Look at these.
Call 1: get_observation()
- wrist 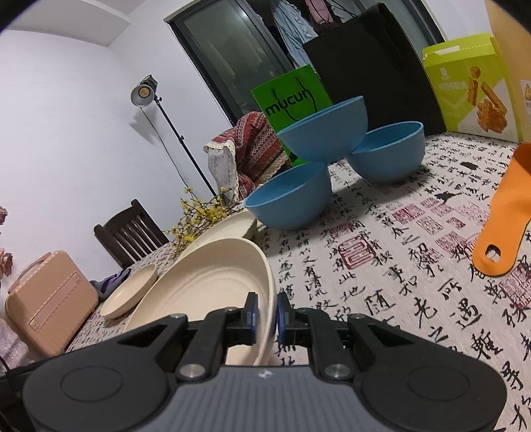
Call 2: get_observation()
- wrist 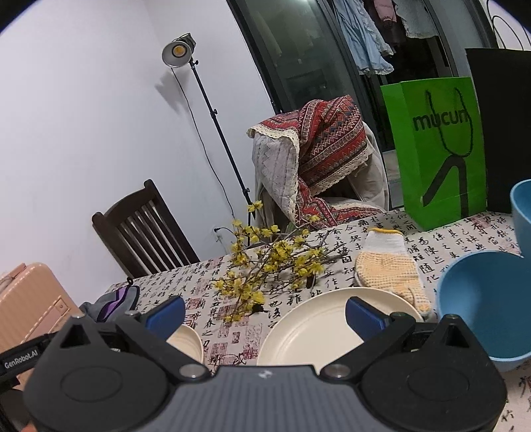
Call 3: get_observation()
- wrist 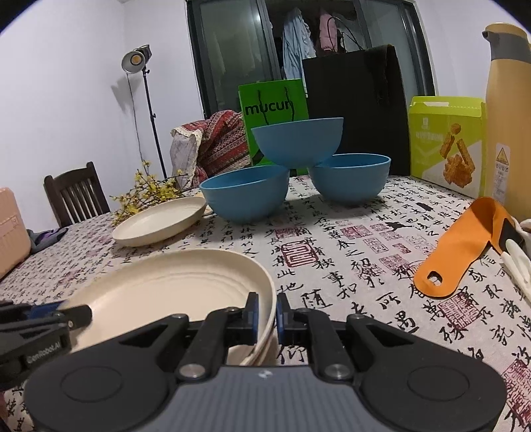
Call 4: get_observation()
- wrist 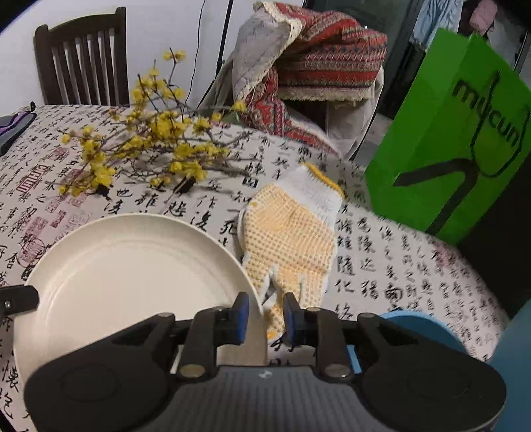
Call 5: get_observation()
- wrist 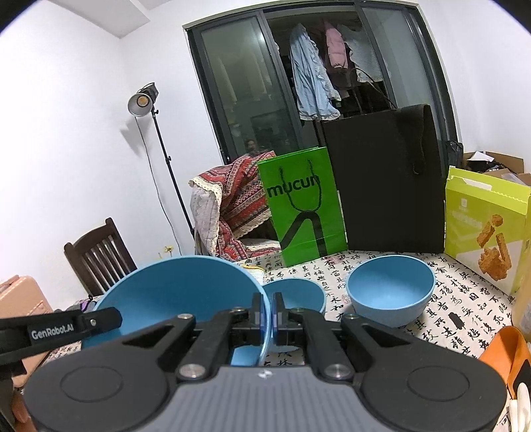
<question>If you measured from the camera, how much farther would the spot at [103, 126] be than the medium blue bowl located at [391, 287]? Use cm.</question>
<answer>~86.9cm</answer>
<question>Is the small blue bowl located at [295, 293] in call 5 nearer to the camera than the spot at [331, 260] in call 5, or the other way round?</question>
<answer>the small blue bowl located at [295, 293] in call 5</answer>
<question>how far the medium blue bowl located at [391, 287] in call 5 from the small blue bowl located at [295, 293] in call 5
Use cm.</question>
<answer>~18.7cm</answer>
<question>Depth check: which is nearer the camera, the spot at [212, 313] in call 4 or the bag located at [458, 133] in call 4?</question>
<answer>the spot at [212, 313] in call 4</answer>
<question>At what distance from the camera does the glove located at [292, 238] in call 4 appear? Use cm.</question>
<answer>~23.3cm</answer>
